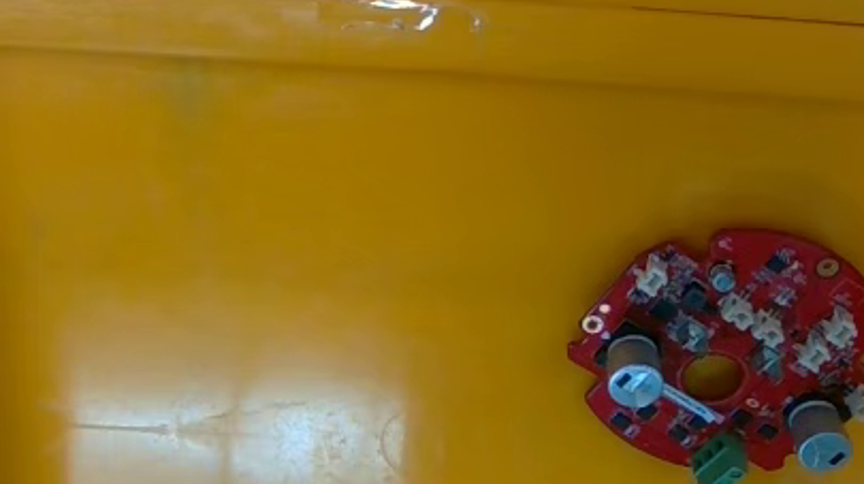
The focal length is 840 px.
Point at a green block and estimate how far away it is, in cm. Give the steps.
Location: (715, 468)
Endpoints: (701, 447), (735, 480)
Span in the image = √((735 - 701)² + (480 - 447)²) = 47 px
Real span ≈ 1.4 cm
Distance = focal length × real span / span in the image = 840 × 1.4 / 47 = 25.0 cm
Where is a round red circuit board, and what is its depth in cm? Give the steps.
Location: (784, 320)
Endpoints: (579, 337), (863, 357)
Span in the image = √((863 - 579)² + (357 - 337)²) = 285 px
Real span ≈ 8.5 cm
Distance = focal length × real span / span in the image = 840 × 8.5 / 285 = 25.1 cm
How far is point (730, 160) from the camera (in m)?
0.238
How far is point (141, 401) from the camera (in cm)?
26.3
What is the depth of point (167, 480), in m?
0.275
